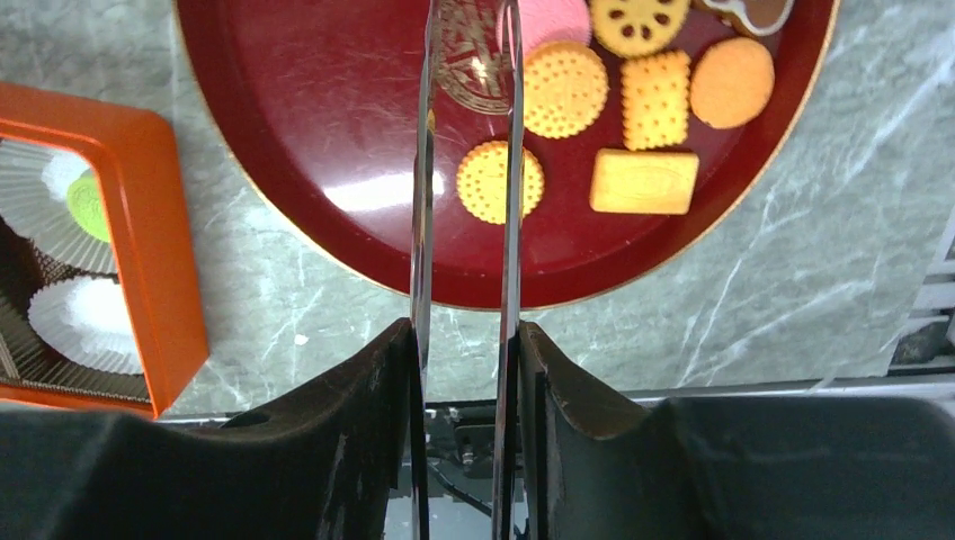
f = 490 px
The distance between the lens and the red plate is 257 mm.
Between the pink cookie and the yellow square at (644, 180), the one more in the foreground is the pink cookie.
Measured across, the yellow square at (644, 180) comes to 35 mm.
At its longest, the yellow square at (644, 180) measures roughly 57 mm.
